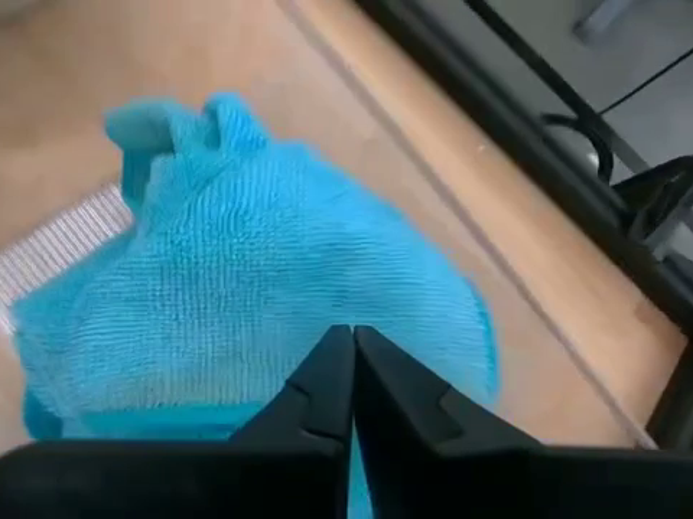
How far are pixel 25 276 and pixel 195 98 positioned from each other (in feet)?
0.372

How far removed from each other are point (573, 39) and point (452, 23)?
1.552m

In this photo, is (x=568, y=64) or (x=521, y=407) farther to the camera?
(x=568, y=64)

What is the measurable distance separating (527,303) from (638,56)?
178.2 centimetres

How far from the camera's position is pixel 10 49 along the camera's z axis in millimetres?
203

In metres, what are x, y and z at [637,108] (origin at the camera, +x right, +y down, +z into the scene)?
(0.937, -0.488, 1.574)

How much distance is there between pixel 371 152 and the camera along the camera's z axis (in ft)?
0.828

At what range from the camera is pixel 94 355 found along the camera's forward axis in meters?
0.113

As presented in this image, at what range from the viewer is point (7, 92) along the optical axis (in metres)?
0.198

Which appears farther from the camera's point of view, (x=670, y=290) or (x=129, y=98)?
(x=670, y=290)

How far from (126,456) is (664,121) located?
194.3 cm

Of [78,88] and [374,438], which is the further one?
[78,88]

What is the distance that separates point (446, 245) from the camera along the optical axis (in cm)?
25.2

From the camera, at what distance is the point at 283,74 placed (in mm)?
247

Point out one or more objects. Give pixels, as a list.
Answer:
- blue towel (266,247)

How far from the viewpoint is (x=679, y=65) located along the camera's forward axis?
170.0 cm

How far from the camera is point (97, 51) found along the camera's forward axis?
0.712 ft

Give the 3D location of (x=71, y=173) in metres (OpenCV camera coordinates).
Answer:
(-0.123, -0.038, 0.199)
